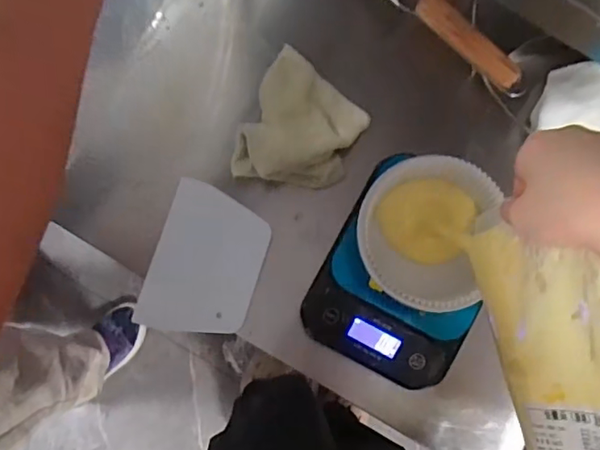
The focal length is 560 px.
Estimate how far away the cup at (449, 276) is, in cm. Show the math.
Endpoints: (433, 155), (433, 313)
Actual size ≈ 14.6 cm
Apparent size = 313 - 155 = 158 px
Depth = focal length * actual size / apparent size = 560 * 14.6 / 158 = 51.7 cm
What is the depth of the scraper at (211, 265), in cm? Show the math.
Endpoints: (212, 185), (164, 331)
Actual size ≈ 15.5 cm
Apparent size = sqrt((212 - 164)^2 + (331 - 185)^2) = 154 px
Depth = focal length * actual size / apparent size = 560 * 15.5 / 154 = 56.4 cm
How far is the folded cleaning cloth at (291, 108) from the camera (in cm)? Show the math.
Endpoints: (300, 53), (234, 177)
Actual size ≈ 14.1 cm
Apparent size = sqrt((300 - 234)^2 + (177 - 53)^2) = 140 px
Depth = focal length * actual size / apparent size = 560 * 14.1 / 140 = 56.4 cm
